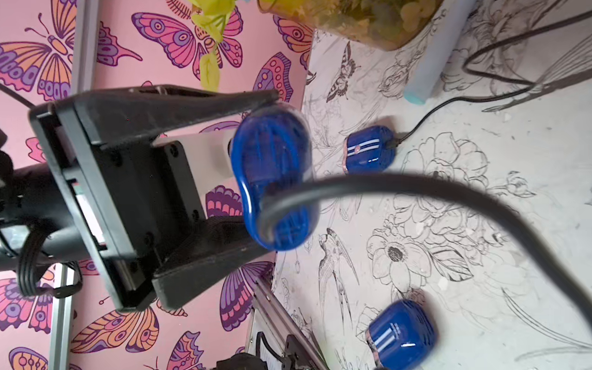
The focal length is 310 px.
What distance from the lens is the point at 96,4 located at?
0.54 meters

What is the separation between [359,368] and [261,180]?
1.148 ft

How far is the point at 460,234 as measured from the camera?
0.28 m

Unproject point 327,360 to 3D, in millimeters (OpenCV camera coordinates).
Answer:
(46, 239, 440)

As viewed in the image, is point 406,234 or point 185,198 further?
point 406,234

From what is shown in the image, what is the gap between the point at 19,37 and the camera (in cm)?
53.0

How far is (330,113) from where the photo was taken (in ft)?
1.73

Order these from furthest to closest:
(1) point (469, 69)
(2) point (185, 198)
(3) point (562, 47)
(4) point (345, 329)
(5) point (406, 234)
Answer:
(4) point (345, 329)
(5) point (406, 234)
(1) point (469, 69)
(3) point (562, 47)
(2) point (185, 198)

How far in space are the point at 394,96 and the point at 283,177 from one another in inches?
12.52

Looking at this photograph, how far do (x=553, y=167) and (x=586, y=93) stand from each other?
4.8 centimetres

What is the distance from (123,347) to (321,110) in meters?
0.62

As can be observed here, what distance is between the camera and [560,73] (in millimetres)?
234

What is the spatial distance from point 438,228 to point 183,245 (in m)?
0.24

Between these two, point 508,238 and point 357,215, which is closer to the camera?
point 508,238

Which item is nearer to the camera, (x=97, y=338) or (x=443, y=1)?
(x=443, y=1)

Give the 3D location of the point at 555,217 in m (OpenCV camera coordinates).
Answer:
(0.181, 0.022, 0.220)

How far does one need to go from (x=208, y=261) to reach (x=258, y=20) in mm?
635

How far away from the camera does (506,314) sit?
9.33 inches

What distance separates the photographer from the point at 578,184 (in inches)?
8.34

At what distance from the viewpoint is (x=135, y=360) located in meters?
0.66

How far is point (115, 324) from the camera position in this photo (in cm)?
63.0

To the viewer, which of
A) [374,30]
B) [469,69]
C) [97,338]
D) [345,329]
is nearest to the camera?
[469,69]

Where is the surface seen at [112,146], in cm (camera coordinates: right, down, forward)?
(-7.8, -1.5, 13.3)
